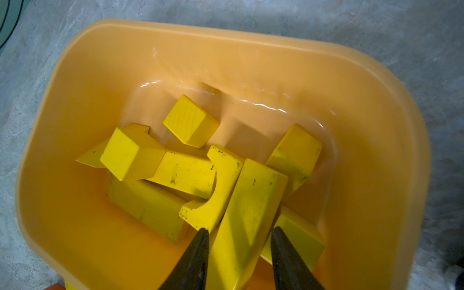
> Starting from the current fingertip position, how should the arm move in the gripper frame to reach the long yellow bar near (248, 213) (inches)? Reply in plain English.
0.3 inches to the right, 0.1 inches up and 0.5 inches forward, gripper frame.
